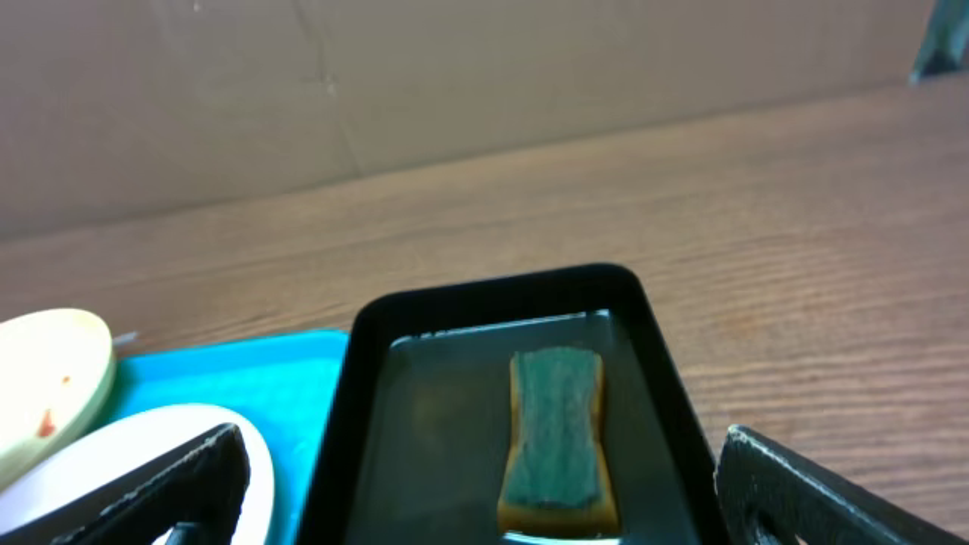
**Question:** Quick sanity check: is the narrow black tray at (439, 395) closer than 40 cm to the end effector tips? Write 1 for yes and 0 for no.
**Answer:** 1

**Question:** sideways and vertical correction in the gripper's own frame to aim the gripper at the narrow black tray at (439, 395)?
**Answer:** left 2.7 cm and down 13.1 cm

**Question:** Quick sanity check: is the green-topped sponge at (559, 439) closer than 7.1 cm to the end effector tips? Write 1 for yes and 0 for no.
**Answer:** 0

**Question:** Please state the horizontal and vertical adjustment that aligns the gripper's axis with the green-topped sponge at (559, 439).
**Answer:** right 3.8 cm and down 10.5 cm

